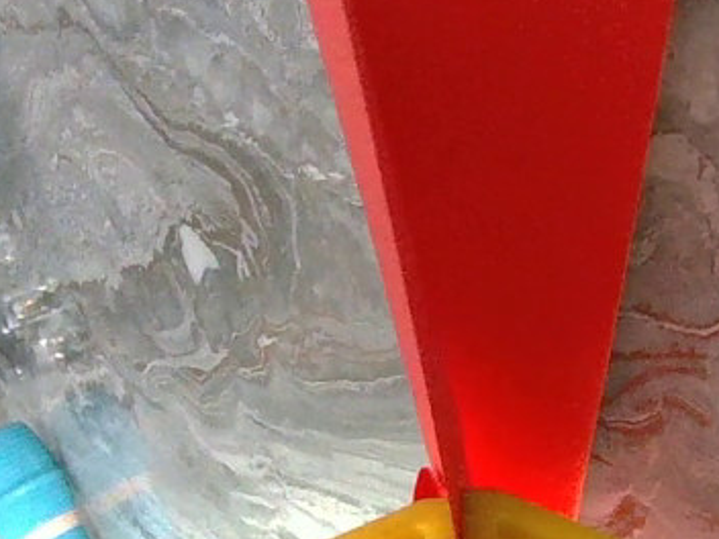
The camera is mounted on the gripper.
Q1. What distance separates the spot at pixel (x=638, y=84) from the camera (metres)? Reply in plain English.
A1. The spot at pixel (x=638, y=84) is at a depth of 0.104 metres.

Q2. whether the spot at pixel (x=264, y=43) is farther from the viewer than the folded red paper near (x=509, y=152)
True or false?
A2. true

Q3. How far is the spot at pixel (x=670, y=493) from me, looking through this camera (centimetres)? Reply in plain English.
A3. Along the camera's viewing axis, the spot at pixel (x=670, y=493) is 13.3 centimetres out.

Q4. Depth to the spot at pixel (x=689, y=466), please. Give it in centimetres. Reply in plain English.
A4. The z-distance from the camera to the spot at pixel (x=689, y=466) is 12.8 centimetres.

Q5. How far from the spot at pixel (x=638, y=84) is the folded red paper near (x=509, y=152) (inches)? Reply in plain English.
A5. Measured point to point, the folded red paper near (x=509, y=152) and the spot at pixel (x=638, y=84) are 0.9 inches apart.

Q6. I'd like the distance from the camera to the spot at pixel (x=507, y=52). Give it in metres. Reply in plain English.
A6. The z-distance from the camera to the spot at pixel (x=507, y=52) is 0.114 metres.

